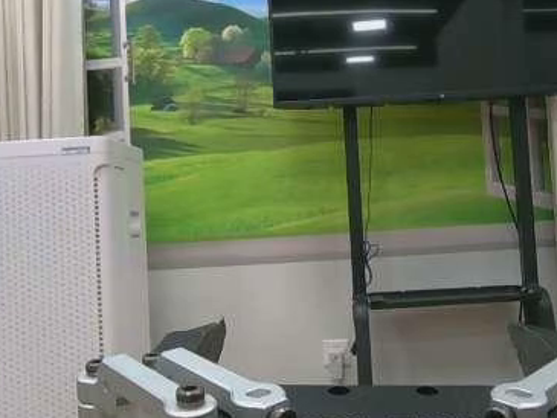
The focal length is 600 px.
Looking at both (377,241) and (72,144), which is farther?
(377,241)

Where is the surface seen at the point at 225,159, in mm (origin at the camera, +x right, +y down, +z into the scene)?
(-170, -162, 1973)

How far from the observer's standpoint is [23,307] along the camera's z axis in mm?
1507

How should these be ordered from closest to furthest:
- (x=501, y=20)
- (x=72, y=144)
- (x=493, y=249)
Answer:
(x=72, y=144)
(x=501, y=20)
(x=493, y=249)

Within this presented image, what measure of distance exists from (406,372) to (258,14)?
1.256 m

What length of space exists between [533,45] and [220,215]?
1.087m

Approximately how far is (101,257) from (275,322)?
26.11 inches

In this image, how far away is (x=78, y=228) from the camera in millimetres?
1492

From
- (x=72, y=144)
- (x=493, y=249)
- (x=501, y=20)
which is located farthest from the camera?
(x=493, y=249)

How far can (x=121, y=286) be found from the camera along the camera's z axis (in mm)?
1548

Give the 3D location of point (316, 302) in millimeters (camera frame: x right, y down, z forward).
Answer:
(126, 301, 1924)

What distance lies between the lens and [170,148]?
2.001 meters

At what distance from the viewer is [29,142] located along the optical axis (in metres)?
1.511

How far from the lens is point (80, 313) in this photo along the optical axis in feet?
4.884

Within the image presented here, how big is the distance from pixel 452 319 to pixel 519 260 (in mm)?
285

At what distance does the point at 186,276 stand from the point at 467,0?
1212mm

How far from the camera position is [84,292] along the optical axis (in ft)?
4.882

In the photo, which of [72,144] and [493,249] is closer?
[72,144]

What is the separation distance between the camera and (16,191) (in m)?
1.514

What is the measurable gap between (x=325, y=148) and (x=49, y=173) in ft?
2.720

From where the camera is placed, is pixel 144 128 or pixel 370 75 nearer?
pixel 370 75

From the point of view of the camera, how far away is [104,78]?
2036 mm

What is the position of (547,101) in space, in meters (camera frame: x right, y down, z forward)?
(0.816, -0.327, 1.735)
